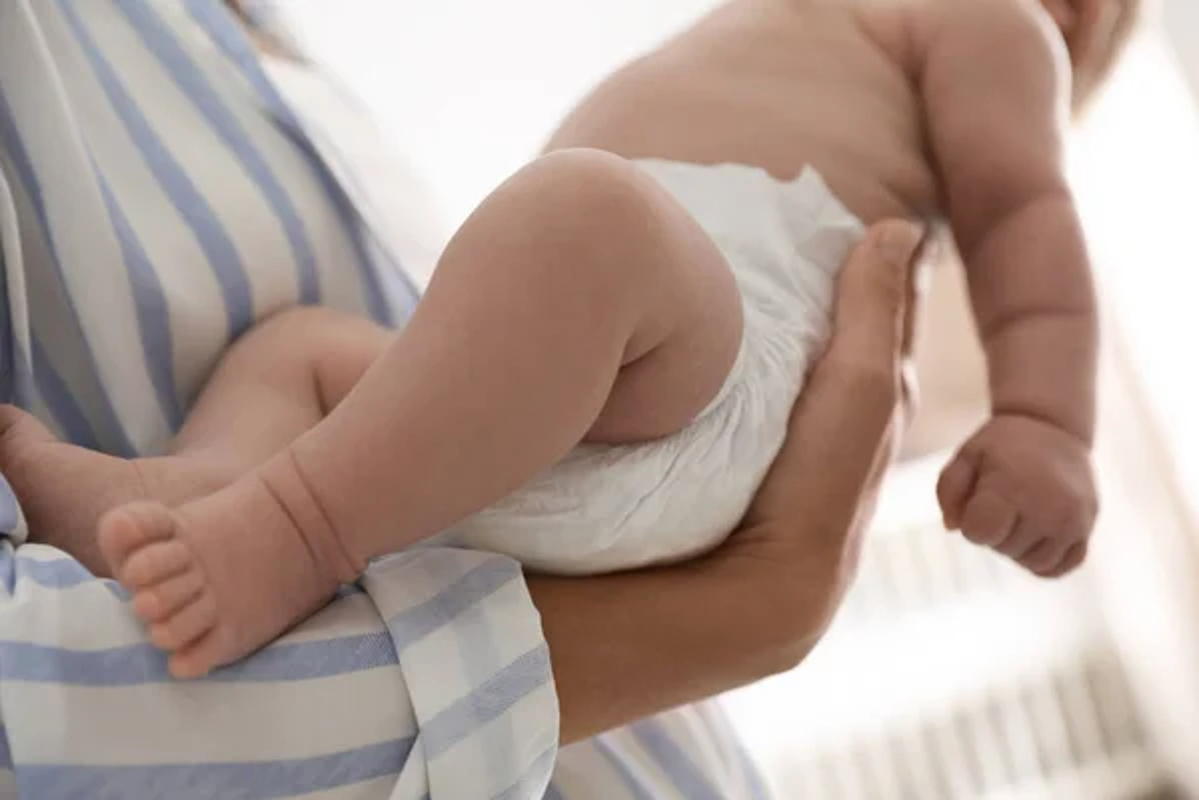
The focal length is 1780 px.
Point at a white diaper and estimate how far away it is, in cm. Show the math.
Location: (738, 421)
Endpoints: (578, 573), (826, 189)
Apparent span = sqrt((826 - 578)^2 + (573 - 189)^2) = 457 px
Actual span: about 13.0 cm
Distance = focal length * actual span / apparent span = 1780 * 13.0 / 457 = 50.6 cm
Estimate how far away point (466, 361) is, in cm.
44.3
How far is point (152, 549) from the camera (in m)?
0.417
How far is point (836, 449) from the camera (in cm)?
51.9
